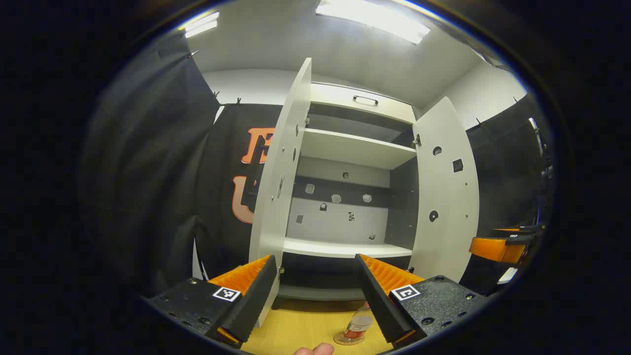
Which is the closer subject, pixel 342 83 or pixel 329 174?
pixel 329 174

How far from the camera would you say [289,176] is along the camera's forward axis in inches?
14.80

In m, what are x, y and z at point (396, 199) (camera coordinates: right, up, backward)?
(0.389, -0.110, -0.668)

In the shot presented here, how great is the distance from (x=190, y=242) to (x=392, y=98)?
4.530ft

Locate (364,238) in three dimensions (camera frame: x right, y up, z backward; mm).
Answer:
(244, -330, -695)

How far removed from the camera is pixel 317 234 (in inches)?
27.13

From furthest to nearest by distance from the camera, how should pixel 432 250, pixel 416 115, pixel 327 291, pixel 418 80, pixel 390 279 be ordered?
pixel 418 80
pixel 416 115
pixel 327 291
pixel 432 250
pixel 390 279

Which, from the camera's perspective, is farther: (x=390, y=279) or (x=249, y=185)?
(x=249, y=185)

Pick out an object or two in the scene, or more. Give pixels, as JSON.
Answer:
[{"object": "bottle", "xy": [358, 322]}]

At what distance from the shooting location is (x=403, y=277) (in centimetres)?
7.7

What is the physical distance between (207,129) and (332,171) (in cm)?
90.7

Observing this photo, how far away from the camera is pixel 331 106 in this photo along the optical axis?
1.925ft

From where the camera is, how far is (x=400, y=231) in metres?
0.57

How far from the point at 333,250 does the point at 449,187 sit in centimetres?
44.5

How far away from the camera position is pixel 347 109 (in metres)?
0.58

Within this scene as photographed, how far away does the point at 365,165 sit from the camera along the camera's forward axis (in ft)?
2.56

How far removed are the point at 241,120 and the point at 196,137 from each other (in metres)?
0.37

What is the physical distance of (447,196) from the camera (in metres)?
0.34
